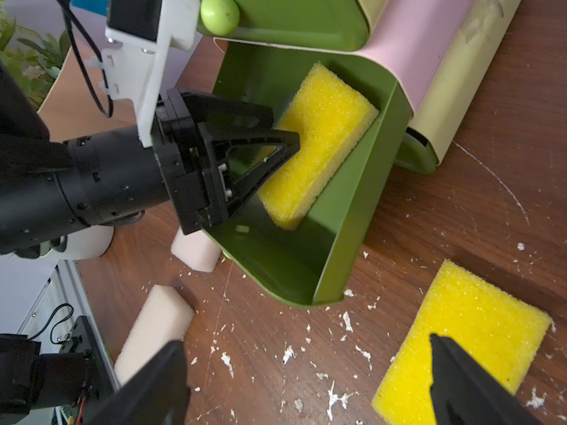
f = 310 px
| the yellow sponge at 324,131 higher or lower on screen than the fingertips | higher |
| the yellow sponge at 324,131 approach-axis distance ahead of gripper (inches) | 7 |
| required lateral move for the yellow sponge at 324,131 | right |
